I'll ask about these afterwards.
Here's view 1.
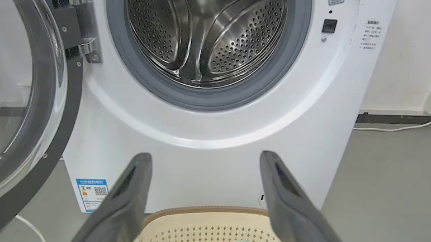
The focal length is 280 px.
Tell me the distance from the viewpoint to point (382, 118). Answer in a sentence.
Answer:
From the look of it, point (382, 118) is 1168 millimeters from the camera.
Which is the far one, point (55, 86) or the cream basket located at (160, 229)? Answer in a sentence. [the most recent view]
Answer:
Of point (55, 86) and the cream basket located at (160, 229), the more remote from the camera is the cream basket located at (160, 229).
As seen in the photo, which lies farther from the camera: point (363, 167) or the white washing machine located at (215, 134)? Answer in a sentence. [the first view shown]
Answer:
Of the pair point (363, 167) and the white washing machine located at (215, 134), the one farther out is point (363, 167).
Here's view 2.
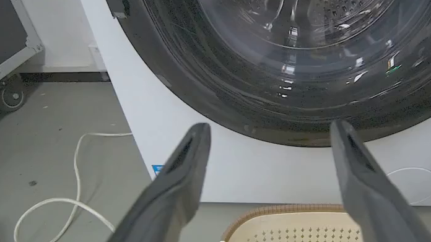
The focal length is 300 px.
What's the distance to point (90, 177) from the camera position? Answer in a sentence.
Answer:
The image puts point (90, 177) at a depth of 830 millimeters.
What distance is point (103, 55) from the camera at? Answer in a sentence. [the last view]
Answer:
From the lens, point (103, 55) is about 471 millimeters away.
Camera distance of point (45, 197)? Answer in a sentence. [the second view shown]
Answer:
The camera sees point (45, 197) at a depth of 807 millimeters.
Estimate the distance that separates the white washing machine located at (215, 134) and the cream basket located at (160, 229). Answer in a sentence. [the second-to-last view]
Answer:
As the crow flies, the white washing machine located at (215, 134) to the cream basket located at (160, 229) is 220 millimeters.
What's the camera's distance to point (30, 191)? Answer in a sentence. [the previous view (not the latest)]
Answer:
Point (30, 191) lies at roughly 397 millimeters from the camera.
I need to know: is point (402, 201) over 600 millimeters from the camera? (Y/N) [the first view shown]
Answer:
Y
